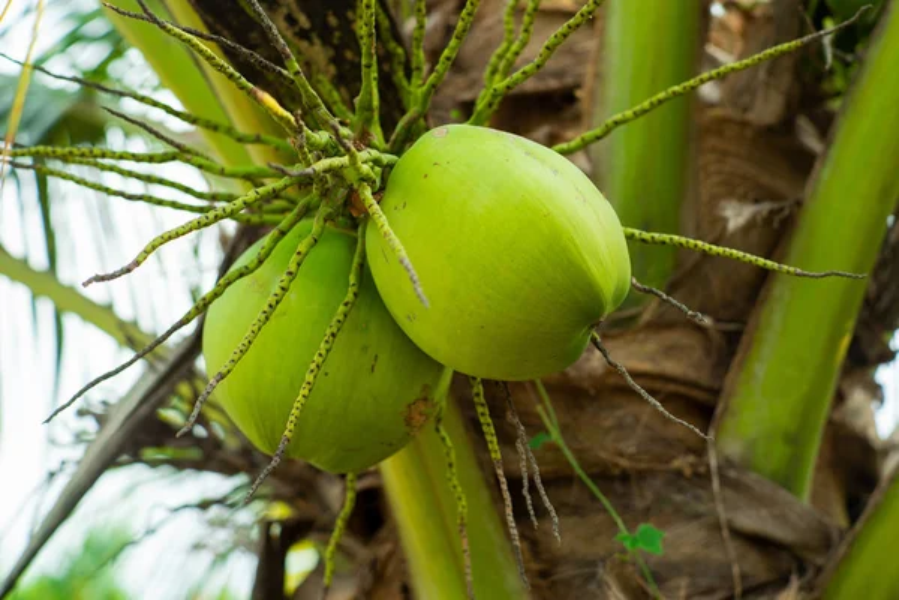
Between the bumpy green stem near <691, 86> and the coconut cluster near <471, 275>, the distance is two hundred sixty-one millimetres.
The Euclidean distance from the point at <469, 272> to the green coconut near <498, 254> measures twenty-four millimetres.
From the lens, the coconut cluster is about one thousand six millimetres away.
The depth at the bumpy green stem near <691, 86> is one thousand one hundred twenty-four millimetres.
